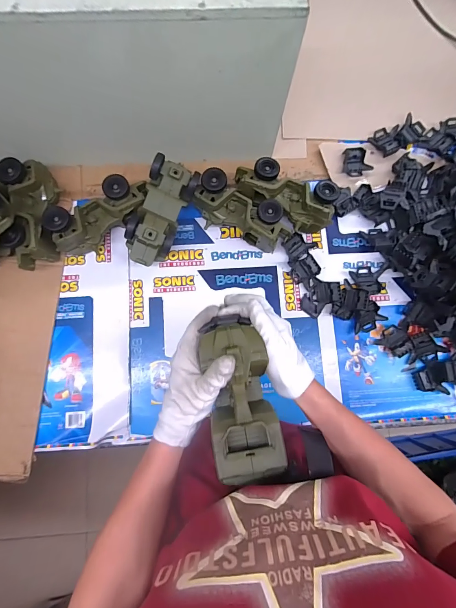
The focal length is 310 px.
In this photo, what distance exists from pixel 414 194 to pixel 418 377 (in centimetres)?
34.3

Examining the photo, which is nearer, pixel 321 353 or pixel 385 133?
pixel 321 353

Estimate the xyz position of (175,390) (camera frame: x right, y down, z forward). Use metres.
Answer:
(-0.063, 0.104, 0.374)

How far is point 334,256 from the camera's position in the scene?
23.65 inches

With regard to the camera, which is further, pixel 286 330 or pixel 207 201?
pixel 207 201

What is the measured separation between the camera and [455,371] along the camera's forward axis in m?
0.568

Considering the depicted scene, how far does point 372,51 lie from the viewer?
0.745 m

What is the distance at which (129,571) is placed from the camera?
31.7cm

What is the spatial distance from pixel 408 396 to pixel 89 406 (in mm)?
575

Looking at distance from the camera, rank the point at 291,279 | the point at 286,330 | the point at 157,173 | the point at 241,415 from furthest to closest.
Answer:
the point at 291,279 > the point at 157,173 > the point at 286,330 > the point at 241,415

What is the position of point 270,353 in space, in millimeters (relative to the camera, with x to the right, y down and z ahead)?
(50, 58, 366)

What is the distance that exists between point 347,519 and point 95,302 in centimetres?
51.5

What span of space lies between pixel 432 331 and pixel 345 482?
0.408m

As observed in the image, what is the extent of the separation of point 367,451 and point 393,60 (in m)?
0.862

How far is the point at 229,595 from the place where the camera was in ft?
0.652

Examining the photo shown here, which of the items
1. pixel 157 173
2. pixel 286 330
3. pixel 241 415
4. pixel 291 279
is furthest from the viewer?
pixel 291 279

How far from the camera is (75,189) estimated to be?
608mm

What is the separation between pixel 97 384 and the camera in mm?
558

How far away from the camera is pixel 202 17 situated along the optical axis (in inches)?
14.02

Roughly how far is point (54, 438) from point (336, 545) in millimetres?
501

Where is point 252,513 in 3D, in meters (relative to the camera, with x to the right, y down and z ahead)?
(0.021, 0.180, 0.266)

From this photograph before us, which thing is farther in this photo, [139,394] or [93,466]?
[93,466]

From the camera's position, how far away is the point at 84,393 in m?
0.558
